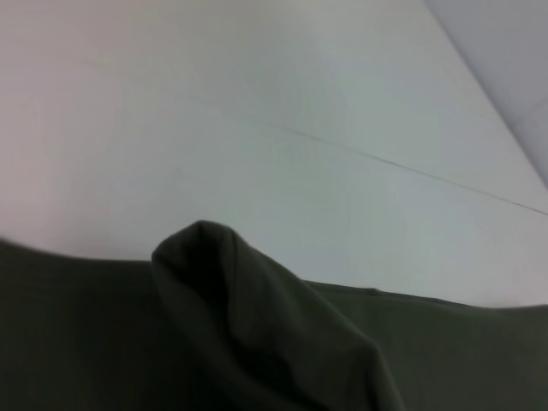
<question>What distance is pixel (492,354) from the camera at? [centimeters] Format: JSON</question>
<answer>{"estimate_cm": 43}</answer>
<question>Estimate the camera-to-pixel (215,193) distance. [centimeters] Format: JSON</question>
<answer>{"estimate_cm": 35}</answer>
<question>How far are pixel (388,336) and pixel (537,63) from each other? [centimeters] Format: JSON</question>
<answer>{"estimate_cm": 72}</answer>
